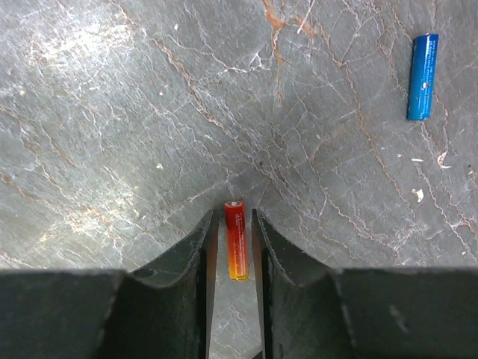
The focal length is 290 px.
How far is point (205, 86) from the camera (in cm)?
13.6
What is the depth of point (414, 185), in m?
0.176
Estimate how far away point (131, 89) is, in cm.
13.0
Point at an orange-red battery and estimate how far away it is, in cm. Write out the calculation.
Location: (235, 238)
Edges: (234, 201), (239, 279)
Size in pixels = sqrt((239 - 234)**2 + (279 - 201)**2) = 78 px
Physical size ~ 4.3 cm
Distance from the camera = focal length * physical size / size in pixels = 290 * 4.3 / 78 = 16.0 cm
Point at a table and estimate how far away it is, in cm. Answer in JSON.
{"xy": [111, 111], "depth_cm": 13.0}
